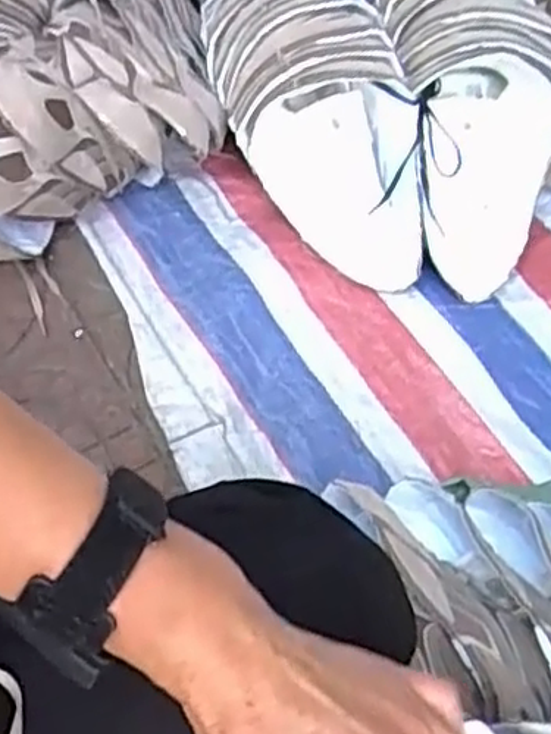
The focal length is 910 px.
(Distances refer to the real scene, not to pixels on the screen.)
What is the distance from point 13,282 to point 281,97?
32.9cm

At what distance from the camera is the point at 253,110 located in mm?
891

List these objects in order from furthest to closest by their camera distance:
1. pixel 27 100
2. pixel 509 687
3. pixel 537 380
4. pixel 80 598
pixel 537 380, pixel 27 100, pixel 509 687, pixel 80 598

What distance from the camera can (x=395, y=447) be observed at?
0.89 metres

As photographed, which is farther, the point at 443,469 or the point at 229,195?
the point at 229,195

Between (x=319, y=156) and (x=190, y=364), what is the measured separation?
24.5 cm

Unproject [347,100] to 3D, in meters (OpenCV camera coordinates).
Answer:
(0.070, -0.259, 0.879)

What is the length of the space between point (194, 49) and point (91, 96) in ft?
0.53

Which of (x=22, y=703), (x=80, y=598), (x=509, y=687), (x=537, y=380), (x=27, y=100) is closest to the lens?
(x=80, y=598)

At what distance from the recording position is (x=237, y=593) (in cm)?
35.1

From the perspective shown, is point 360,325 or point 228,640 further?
point 360,325

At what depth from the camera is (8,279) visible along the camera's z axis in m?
0.93

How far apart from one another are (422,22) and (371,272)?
0.25 meters

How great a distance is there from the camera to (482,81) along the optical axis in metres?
0.93

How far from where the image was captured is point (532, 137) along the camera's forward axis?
2.950 ft

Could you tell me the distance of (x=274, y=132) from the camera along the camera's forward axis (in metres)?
0.90

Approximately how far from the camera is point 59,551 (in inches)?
12.50

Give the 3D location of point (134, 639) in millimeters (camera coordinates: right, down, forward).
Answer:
(-50, 97, 328)

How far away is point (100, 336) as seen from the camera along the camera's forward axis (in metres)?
0.93

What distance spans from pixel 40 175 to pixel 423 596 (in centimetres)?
52.3

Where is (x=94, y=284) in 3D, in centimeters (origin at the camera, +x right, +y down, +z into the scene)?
(-18.9, -8.7, 94.8)

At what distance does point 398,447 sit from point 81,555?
1.953 feet

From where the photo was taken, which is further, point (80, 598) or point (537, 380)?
point (537, 380)
